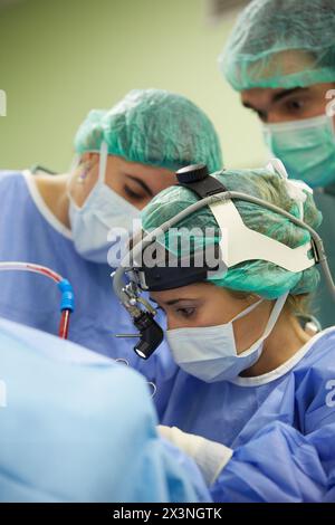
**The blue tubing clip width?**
2 centimeters

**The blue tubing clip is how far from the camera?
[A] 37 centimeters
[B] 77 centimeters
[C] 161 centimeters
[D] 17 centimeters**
[C]

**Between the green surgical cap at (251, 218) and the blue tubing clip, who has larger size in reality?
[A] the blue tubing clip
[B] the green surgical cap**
[B]

